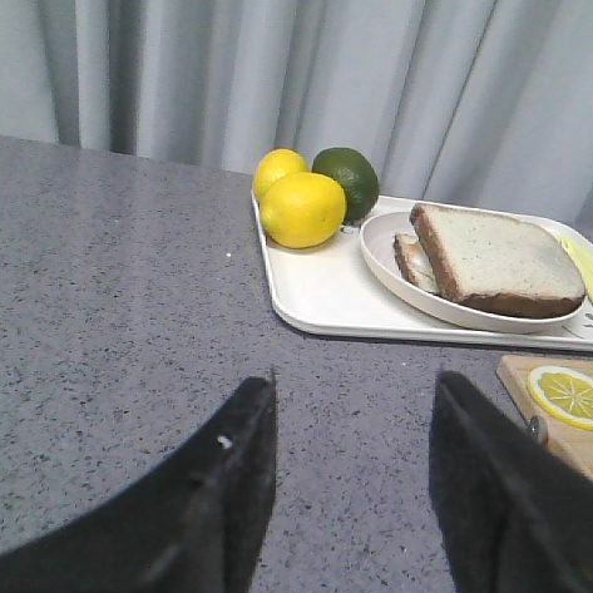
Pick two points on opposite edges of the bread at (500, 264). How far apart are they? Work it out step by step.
Actual size ≈ 13.8 cm
Opposite edges: (423, 250), (580, 279)
Size in pixels = sqrt((580 - 423)^2 + (279 - 250)^2) = 160 px
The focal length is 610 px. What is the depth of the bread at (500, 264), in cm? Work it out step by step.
Depth = focal length * actual size / size in pixels = 610 * 13.8 / 160 = 52.6 cm
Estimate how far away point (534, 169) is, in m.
0.783
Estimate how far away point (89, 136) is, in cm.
63.3
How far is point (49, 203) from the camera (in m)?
0.517
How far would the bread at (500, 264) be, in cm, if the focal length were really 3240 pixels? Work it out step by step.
Depth = focal length * actual size / size in pixels = 3240 * 13.8 / 160 = 279.4 cm
